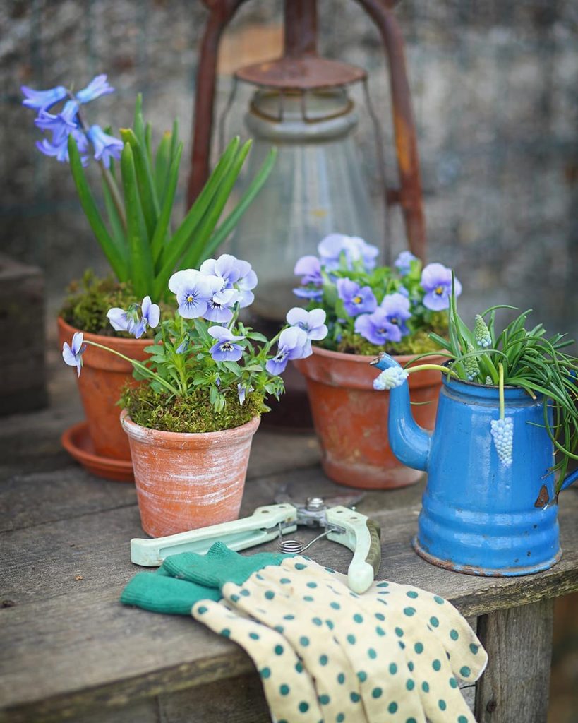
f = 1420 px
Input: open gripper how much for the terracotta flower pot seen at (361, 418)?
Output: 0.116 m.
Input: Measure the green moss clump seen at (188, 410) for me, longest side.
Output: 0.103 m.
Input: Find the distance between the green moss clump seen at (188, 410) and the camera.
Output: 0.998 m.
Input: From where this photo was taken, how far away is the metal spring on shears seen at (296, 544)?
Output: 1.020 m.
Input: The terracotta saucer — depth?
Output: 1.132 m.
